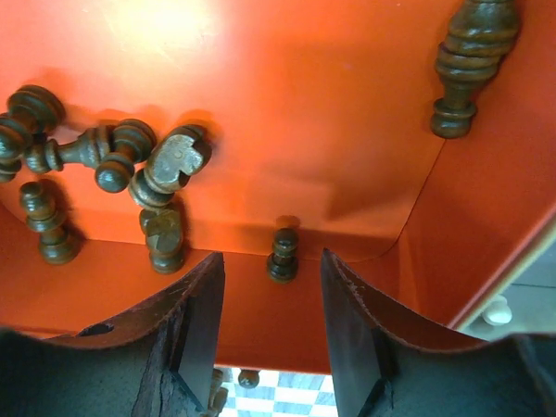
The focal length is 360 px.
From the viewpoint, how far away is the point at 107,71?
117 mm

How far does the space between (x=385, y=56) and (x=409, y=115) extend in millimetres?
23

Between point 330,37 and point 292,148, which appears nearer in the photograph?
point 330,37

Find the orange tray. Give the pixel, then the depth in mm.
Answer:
(291, 85), 117 mm

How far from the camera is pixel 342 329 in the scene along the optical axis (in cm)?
9.6

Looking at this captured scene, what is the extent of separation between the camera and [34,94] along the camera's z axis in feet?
0.394

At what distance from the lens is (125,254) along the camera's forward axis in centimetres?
17.7

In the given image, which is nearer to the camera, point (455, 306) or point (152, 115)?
point (455, 306)

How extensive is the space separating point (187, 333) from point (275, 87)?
7.9cm

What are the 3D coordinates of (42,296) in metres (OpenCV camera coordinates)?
(-0.103, 0.039, 0.158)

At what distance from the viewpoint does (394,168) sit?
0.137 meters

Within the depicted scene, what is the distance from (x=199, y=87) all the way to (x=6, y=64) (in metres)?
0.063

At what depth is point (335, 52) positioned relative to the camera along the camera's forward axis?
0.354ft

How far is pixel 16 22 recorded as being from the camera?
108 mm

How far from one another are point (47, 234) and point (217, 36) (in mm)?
119

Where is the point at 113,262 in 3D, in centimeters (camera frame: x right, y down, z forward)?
(-7.9, 2.6, 17.4)

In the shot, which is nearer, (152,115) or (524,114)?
(524,114)

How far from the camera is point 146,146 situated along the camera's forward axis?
130 mm

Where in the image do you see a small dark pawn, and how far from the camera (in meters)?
(284, 254), 0.160 meters
